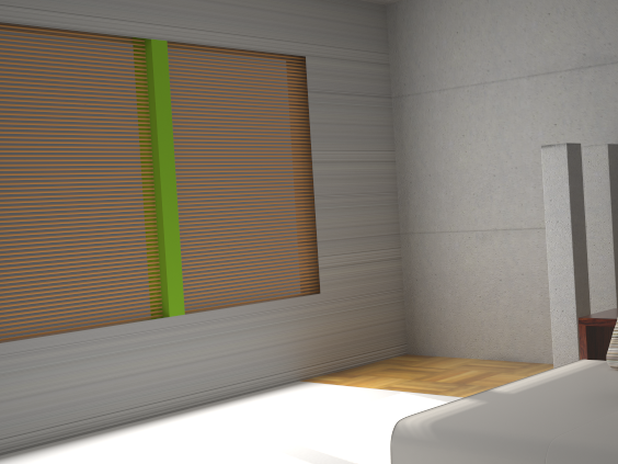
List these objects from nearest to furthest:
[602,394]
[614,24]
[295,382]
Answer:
[602,394] < [614,24] < [295,382]

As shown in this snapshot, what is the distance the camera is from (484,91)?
314 inches

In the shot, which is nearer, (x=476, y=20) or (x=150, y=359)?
(x=150, y=359)

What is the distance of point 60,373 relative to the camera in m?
6.20

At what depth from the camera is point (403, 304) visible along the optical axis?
868 centimetres

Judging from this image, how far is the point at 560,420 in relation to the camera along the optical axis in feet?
11.4

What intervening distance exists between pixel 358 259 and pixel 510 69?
2024 mm

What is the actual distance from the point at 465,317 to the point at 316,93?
7.47 ft

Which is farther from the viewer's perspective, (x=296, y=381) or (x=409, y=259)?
(x=409, y=259)

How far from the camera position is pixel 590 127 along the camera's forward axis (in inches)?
288

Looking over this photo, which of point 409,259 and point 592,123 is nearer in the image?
point 592,123

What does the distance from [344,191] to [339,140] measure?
426 millimetres

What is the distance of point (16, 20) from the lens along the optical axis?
19.9 feet

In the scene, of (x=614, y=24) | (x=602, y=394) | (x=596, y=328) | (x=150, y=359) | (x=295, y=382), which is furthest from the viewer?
(x=295, y=382)

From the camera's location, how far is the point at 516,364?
25.4ft

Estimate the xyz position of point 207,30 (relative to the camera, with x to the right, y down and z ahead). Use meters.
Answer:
(-0.74, -1.48, 7.14)

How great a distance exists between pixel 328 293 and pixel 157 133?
2071 mm

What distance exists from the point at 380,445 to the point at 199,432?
4.20ft

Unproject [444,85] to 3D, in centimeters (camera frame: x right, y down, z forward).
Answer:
(116, -126, 825)

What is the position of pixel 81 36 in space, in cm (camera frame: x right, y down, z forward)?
(-153, -132, 665)

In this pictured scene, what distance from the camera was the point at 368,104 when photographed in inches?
332

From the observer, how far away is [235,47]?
7330mm

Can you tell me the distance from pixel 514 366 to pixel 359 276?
1.52 meters
